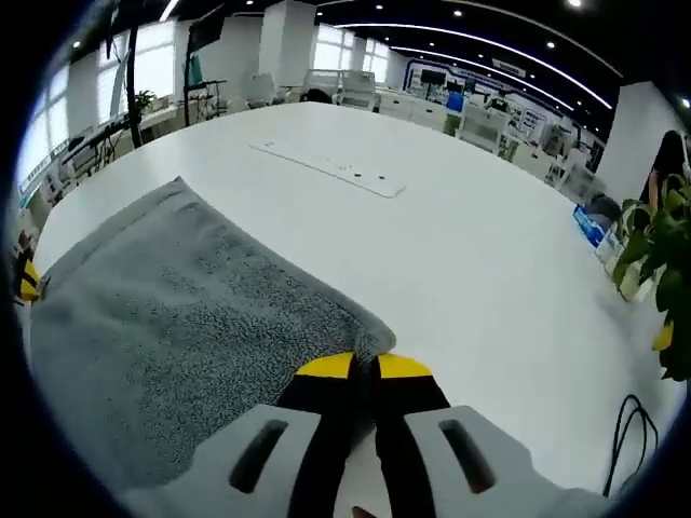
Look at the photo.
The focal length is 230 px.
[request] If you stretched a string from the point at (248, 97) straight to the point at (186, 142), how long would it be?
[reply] 328.6 centimeters
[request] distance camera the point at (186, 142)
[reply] 38.7 centimeters
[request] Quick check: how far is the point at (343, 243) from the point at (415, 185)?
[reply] 16.8 centimeters
